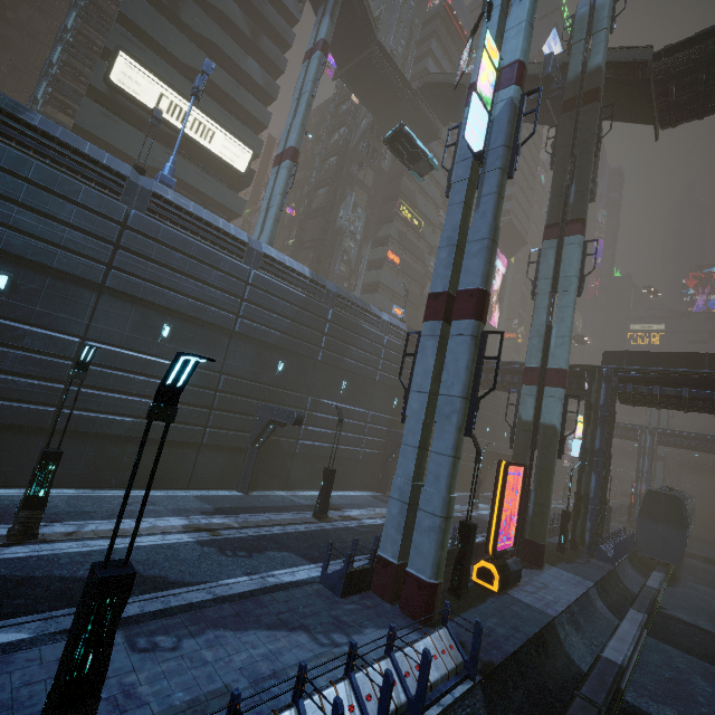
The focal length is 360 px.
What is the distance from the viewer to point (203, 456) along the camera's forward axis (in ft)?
60.3

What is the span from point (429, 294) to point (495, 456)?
32.8 meters

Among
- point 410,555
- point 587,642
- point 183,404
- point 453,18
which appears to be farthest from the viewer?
point 453,18

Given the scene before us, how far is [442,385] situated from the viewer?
1160cm

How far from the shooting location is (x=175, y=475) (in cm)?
1745

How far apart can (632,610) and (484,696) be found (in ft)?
41.2

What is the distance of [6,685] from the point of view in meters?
5.68

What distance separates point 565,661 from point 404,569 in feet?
19.7

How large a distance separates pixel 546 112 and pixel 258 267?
27330mm

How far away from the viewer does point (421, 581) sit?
33.9ft

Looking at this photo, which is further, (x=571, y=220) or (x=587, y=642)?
(x=571, y=220)

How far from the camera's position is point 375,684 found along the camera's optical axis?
241 inches

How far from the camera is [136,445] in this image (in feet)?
53.2

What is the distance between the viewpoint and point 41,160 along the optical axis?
13.7m

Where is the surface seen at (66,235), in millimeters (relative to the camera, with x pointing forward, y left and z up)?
(13977, 11378, 4783)

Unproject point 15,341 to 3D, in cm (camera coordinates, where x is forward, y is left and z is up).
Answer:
(1307, 1252, 59)

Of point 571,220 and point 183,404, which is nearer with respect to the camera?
point 183,404

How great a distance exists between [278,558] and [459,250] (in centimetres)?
1262

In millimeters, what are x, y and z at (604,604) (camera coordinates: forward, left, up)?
(16812, -11637, -11637)

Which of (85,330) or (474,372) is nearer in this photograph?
(474,372)

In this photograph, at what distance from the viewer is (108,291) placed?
15211 millimetres

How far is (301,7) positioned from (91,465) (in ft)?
138

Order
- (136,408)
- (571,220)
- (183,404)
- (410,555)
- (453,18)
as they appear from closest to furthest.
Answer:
(410,555) → (136,408) → (183,404) → (571,220) → (453,18)
